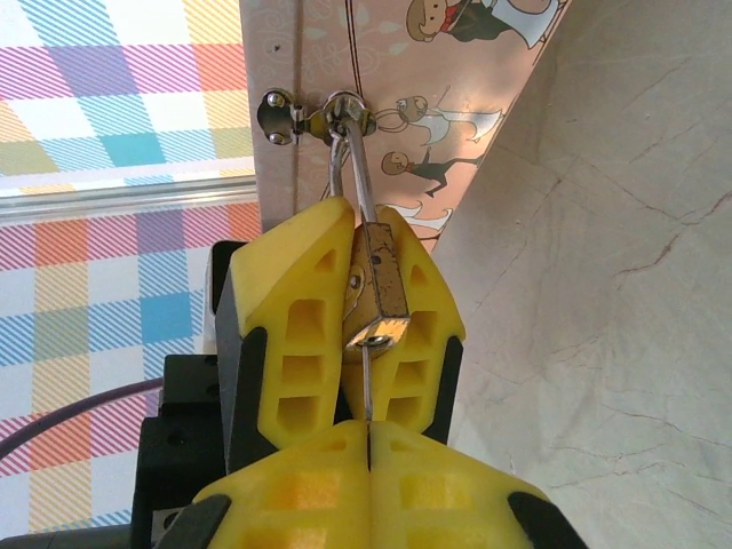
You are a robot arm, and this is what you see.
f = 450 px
front-most of the spot at pixel column 387, row 119, the padlock seen at column 383, row 292 - The padlock seen at column 383, row 292.
camera-to-spot at pixel column 42, row 292 distance - 794 millimetres.
depth order the spot at pixel column 548, row 169 vs the key seen at column 366, row 389 - farther - The spot at pixel column 548, row 169.
distance the spot at pixel column 216, row 498 to the padlock seen at column 383, row 292 - 52 millimetres.
the spot at pixel column 565, row 291 distance from viewpoint - 186 millimetres.
further back: the spot at pixel column 216, row 498 or the spot at pixel column 693, row 337 - The spot at pixel column 693, row 337.
